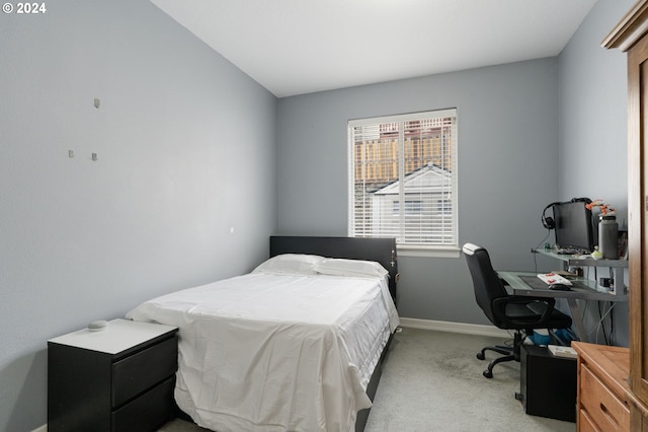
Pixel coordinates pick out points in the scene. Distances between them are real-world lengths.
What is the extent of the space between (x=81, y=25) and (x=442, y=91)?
130 inches

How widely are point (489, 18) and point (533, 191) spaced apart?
5.66ft

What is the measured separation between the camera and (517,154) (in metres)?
3.30

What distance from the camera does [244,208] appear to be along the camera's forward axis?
357 centimetres

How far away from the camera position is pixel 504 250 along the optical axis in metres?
3.33

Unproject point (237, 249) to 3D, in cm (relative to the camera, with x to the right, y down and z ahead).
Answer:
(-95, 37, 344)

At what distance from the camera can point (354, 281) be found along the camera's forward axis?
2.99m

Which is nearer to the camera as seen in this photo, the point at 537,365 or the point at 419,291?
the point at 537,365

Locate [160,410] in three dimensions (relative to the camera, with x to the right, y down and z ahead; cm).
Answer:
(-95, 113, 181)

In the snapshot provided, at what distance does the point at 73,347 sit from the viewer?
163cm

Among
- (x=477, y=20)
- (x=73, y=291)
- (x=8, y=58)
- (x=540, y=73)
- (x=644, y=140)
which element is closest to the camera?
(x=644, y=140)

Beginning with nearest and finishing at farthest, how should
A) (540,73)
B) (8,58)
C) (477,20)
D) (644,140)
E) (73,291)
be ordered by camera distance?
(644,140) → (8,58) → (73,291) → (477,20) → (540,73)

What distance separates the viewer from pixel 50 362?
67.8 inches

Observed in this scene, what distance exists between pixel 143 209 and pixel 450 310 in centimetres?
321

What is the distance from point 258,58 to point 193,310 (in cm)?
257

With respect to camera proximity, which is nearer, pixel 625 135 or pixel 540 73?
pixel 625 135

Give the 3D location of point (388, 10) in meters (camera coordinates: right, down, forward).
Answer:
(0.51, -1.63, 2.48)

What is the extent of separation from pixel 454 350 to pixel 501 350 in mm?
410

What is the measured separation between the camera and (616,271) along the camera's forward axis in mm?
1889

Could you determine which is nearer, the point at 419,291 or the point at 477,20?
the point at 477,20

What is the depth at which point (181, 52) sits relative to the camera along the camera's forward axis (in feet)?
8.85

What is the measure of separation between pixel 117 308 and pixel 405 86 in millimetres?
3578

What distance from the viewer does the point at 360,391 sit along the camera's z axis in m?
1.60
